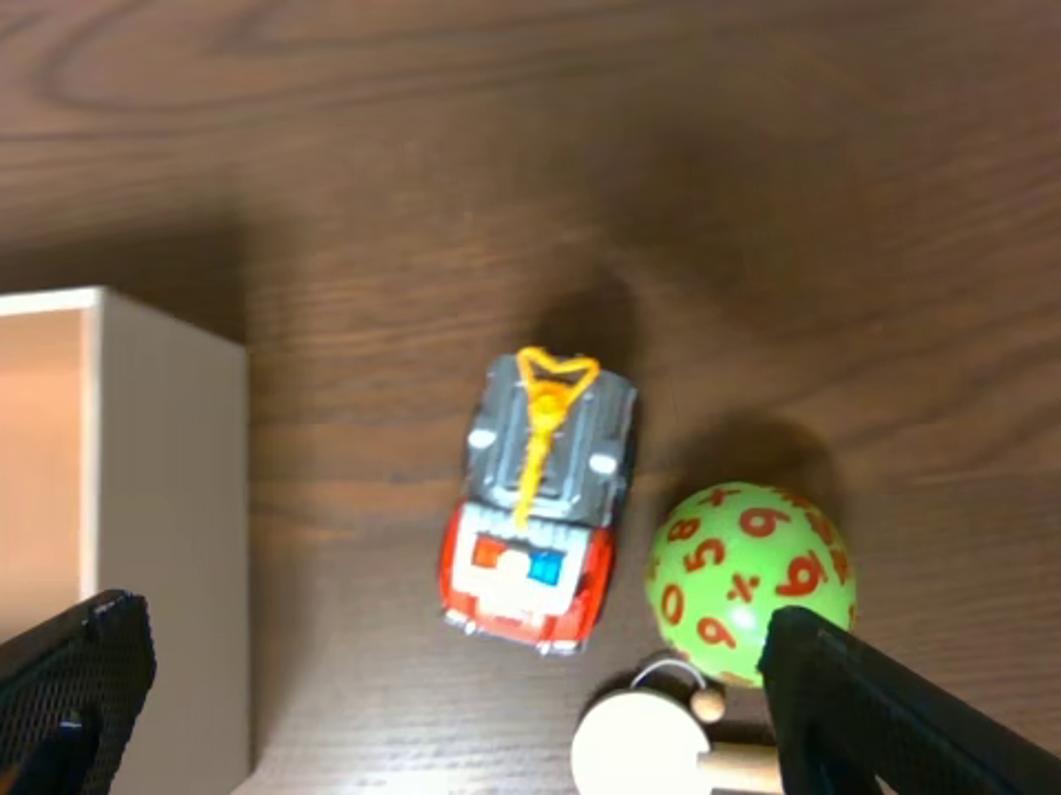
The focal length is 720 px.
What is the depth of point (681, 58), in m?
0.30
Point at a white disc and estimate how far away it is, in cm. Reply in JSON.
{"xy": [642, 740], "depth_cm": 26.3}
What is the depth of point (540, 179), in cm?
31.0
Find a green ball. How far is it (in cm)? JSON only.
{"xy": [750, 559], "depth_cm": 21.4}
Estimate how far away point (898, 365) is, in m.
0.27
